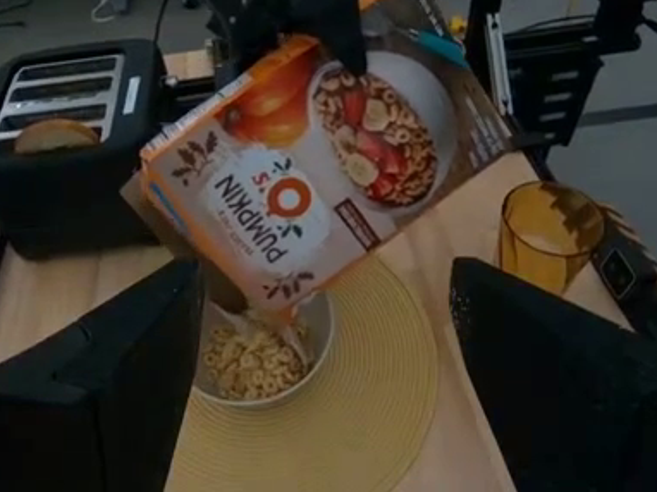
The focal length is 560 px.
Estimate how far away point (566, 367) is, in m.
0.072
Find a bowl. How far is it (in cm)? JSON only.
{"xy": [315, 320], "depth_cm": 58.6}
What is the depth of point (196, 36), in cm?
274.3
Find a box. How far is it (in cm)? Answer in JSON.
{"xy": [312, 159], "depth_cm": 50.2}
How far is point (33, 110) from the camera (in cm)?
69.0
